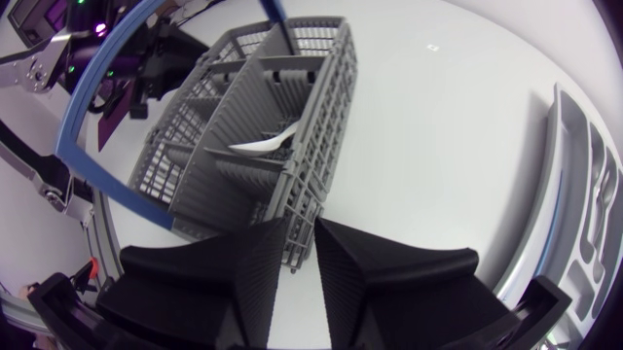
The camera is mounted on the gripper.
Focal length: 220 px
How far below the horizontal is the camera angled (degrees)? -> 63
